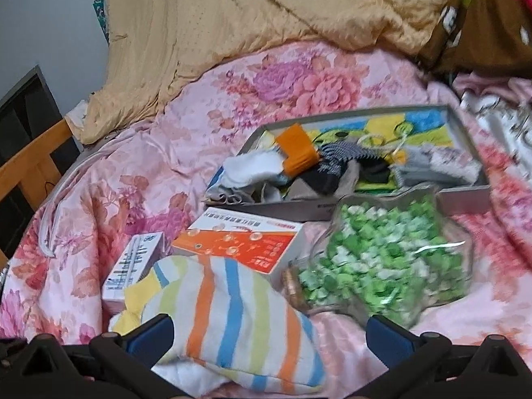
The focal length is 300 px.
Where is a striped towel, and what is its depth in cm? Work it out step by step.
Pixel: (233, 324)
Edges: (151, 298), (314, 344)
Size in the image = √((314 − 151)² + (344 − 298)²) = 169 px
Physical size ≈ 12.6 cm
Depth = focal length × physical size ÷ size in the image = 300 × 12.6 ÷ 169 = 22.4 cm
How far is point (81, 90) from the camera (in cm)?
114.3
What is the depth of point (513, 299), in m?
0.20
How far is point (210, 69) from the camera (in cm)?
68.6
